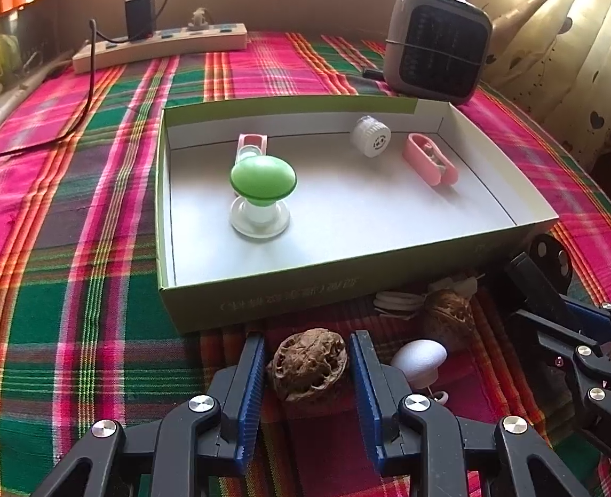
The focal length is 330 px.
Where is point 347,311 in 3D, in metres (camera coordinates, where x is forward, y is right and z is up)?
(0.154, 0.020, -0.030)

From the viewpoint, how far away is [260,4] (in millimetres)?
475

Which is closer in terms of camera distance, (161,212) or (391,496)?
(391,496)

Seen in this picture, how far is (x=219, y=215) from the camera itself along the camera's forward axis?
0.180m

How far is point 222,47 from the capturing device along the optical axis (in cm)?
37.7

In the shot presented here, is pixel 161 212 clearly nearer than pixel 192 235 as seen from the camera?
Yes

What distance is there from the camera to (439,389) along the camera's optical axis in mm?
132

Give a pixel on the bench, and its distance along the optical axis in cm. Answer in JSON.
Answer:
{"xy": [40, 294], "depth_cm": 13.4}

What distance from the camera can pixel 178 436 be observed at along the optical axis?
63 mm

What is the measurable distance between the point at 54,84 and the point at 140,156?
29.6cm

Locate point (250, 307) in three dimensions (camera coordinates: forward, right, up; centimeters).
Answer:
(13.1, -2.2, -2.4)

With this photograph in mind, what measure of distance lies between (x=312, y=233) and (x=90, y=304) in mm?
124

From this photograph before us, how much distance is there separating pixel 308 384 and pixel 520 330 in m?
0.113

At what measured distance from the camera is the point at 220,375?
0.300 ft

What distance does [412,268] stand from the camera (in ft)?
0.488

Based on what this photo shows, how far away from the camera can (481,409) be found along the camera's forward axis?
126 millimetres

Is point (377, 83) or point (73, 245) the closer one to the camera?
point (73, 245)

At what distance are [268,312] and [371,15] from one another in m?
0.622

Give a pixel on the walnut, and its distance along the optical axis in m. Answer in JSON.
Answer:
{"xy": [308, 363], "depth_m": 0.098}

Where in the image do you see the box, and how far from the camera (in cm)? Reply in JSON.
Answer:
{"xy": [264, 302], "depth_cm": 13.1}
